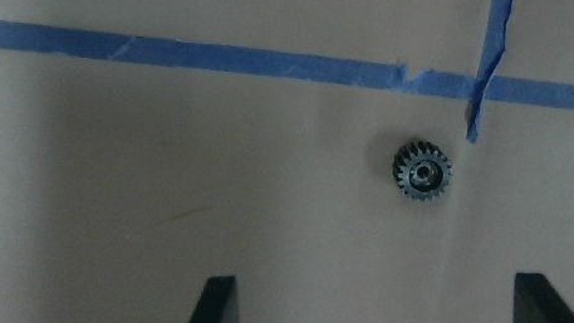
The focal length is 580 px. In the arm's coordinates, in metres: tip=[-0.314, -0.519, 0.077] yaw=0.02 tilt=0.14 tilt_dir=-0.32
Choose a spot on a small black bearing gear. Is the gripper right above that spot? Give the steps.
Small black bearing gear: pixel (421, 167)
Where the gripper would land: (336, 204)
Gap right in the picture ≈ 0.033 m
Gap up in the picture ≈ 0.015 m
Picture right, in the arm's axes = (cos(yaw), sin(yaw)) = (cos(0.02), sin(0.02)) = (1.000, 0.020)
Picture up, in the arm's axes = (-sin(yaw), cos(yaw)) = (-0.020, 1.000)
Move = gap right × picture right + gap up × picture up = 0.033 × (1.000, 0.020) + 0.015 × (-0.020, 1.000) = (0.033, 0.016) m
Goal = tip + move = (-0.314, -0.519) + (0.033, 0.016) = (-0.281, -0.503) m
Distance to move = √(0.033² + 0.016²) = 0.037 m
Lined up (within 0.02 m)? 0.037 ≥ 0.02, so no
